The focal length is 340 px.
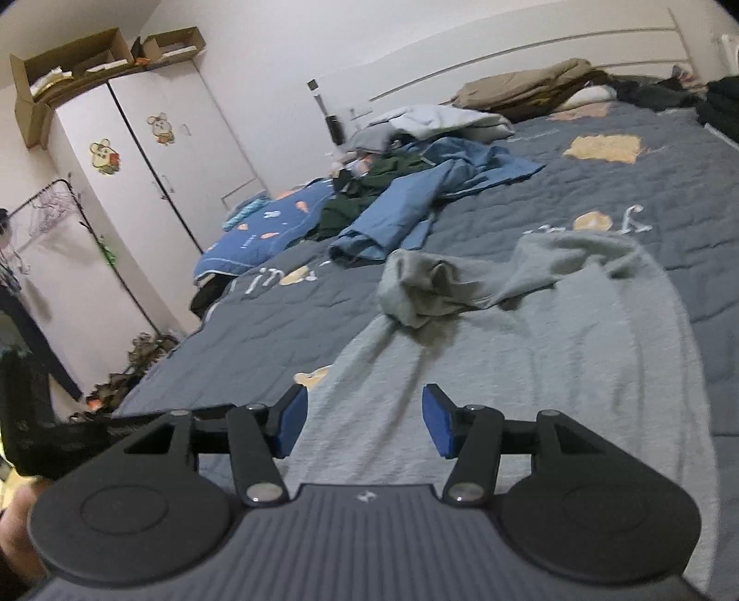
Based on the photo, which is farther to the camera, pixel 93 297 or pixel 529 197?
pixel 93 297

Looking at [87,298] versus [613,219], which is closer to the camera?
[613,219]

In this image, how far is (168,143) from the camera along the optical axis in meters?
1.770

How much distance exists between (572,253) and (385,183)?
632mm

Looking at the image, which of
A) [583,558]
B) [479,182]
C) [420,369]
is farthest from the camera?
[479,182]

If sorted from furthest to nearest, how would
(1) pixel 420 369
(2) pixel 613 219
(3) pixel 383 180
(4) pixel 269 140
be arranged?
(4) pixel 269 140 > (3) pixel 383 180 > (2) pixel 613 219 > (1) pixel 420 369

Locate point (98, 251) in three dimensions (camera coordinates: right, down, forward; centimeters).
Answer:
(-177.3, -38.5, 175.0)

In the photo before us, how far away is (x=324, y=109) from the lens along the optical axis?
184.3cm

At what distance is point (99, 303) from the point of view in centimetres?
176.4

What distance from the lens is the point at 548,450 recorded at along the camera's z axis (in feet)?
0.218

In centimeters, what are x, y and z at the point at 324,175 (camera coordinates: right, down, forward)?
(-27.5, -89.3, 215.7)

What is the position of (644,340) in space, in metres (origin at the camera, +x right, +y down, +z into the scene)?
(0.205, 0.023, 0.191)

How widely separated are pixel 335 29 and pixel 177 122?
3.935 feet

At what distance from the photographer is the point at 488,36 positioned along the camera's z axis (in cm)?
113.7

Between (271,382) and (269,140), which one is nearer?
(271,382)

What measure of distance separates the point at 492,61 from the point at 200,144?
189.9cm

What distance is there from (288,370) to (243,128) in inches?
93.13

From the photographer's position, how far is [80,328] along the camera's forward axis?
5.391 ft

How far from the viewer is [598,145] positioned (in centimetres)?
59.4

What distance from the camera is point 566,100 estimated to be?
38.17 inches

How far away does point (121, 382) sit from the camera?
1.680m

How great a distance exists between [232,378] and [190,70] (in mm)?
2588

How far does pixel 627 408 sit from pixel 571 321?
94 millimetres
